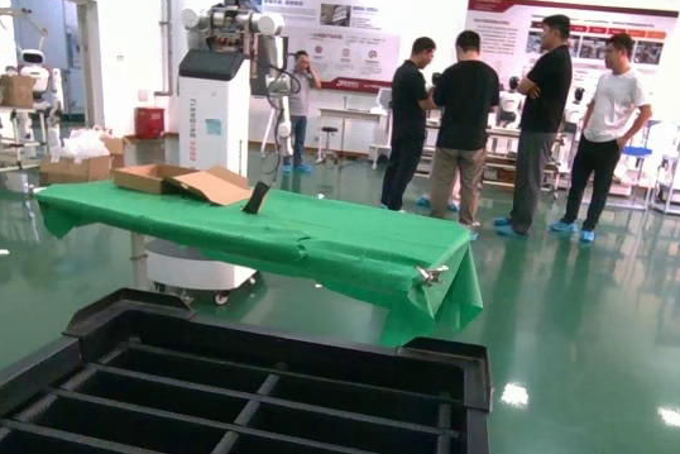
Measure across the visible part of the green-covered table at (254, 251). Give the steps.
Actual size ≈ 101.9 cm
Edge pixels: (42, 211), (481, 295)
Size in pixels = √((481 - 42)² + (295 - 211)²) = 447 px
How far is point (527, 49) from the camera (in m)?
6.245
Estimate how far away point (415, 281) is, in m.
0.763
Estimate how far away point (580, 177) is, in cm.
420.2
